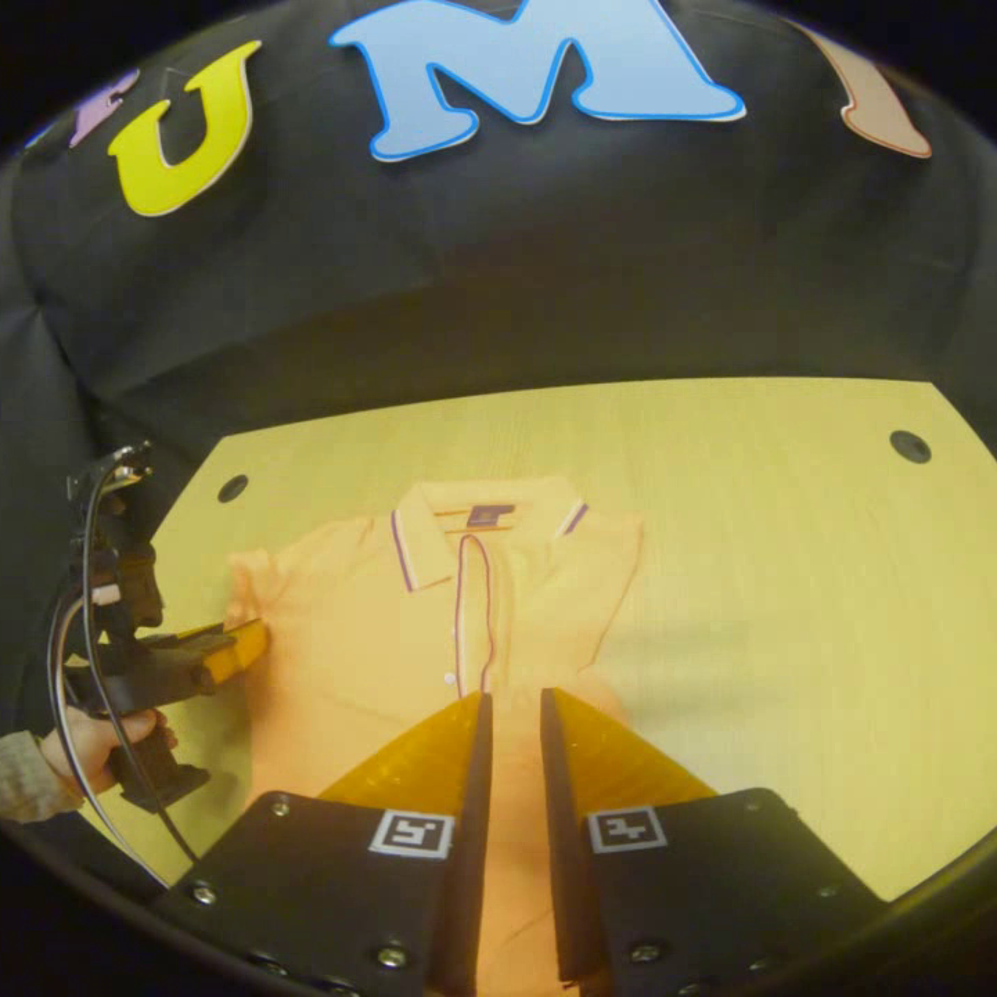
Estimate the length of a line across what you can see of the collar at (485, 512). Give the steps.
Real size ≈ 16.6 cm
Opposite edges: (395, 545), (567, 483)
Size in the image = √((567 - 395)² + (545 - 483)²) = 183 px
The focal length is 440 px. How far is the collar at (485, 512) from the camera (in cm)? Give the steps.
Distance from the camera = focal length × real size / size in the image = 440 × 16.6 / 183 = 39.9 cm
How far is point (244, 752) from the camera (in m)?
0.25
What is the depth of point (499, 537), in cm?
36.0
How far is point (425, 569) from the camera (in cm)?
35.6
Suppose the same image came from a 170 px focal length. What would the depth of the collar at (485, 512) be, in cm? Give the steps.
Distance from the camera = focal length × real size / size in the image = 170 × 16.6 / 183 = 15.4 cm
